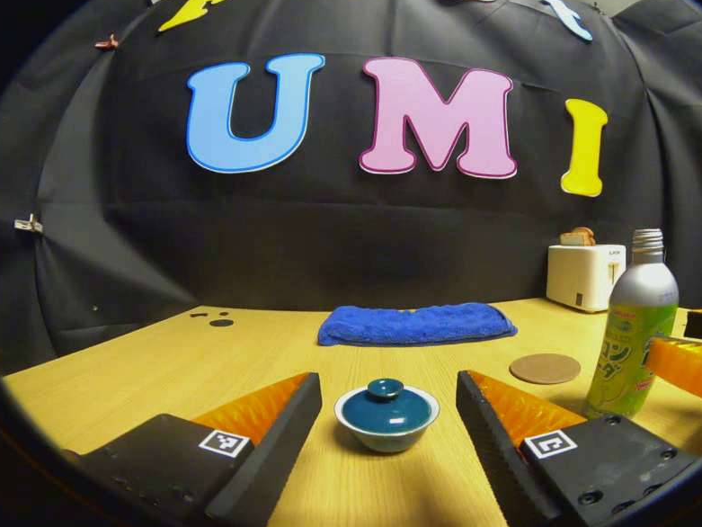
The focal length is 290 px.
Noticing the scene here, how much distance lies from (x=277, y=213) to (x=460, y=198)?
408mm

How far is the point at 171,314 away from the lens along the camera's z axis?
67.7 cm

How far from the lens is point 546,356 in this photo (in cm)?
31.6

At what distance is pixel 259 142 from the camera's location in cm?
54.9

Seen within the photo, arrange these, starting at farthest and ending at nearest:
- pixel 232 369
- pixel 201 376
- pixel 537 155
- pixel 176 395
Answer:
pixel 537 155 → pixel 232 369 → pixel 201 376 → pixel 176 395

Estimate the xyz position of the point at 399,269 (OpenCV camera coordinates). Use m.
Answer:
(0.109, 0.015, 0.641)

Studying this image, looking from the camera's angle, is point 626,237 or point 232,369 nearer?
point 232,369

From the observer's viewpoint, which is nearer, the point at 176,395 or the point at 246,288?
the point at 176,395

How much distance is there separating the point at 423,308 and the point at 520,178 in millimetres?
425

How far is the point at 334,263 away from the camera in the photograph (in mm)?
642

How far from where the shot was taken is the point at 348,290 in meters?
0.660

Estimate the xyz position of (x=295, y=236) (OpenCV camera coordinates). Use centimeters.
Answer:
(-12.4, -6.7, 62.6)

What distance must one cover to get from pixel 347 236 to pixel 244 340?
1.063 feet

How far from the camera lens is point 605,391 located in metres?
0.131

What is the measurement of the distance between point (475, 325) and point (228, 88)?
0.764m

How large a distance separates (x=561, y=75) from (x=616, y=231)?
536 mm

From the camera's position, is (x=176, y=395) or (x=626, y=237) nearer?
(x=176, y=395)

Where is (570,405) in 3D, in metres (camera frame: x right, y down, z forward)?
(0.209, 0.168, 0.192)

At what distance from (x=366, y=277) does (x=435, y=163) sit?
1.073ft

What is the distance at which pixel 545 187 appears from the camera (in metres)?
0.561

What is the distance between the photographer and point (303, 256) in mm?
641

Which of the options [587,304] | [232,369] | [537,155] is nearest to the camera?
[232,369]

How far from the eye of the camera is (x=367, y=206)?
604 mm
